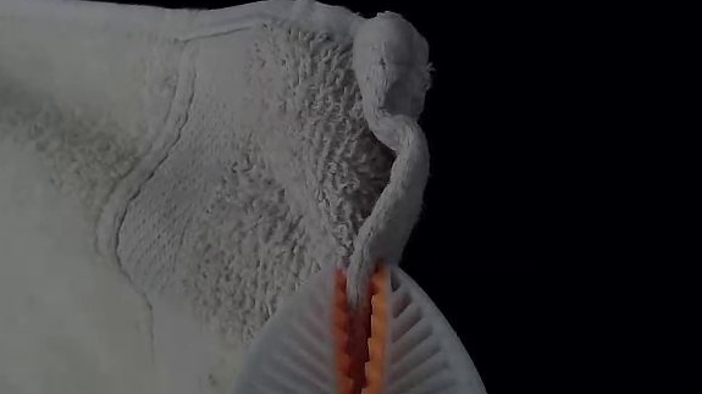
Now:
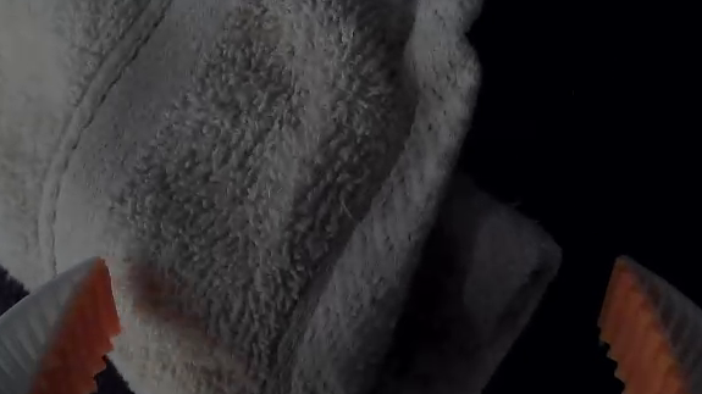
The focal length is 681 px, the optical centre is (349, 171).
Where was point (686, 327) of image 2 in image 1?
on the gripper
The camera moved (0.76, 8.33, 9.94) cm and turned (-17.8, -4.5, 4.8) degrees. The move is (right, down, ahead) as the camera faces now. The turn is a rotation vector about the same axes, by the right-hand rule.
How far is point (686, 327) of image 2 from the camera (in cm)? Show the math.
Same point in image 1: it moves with the camera, so can't triangulate
Depth by eye ≈ 9.6 cm
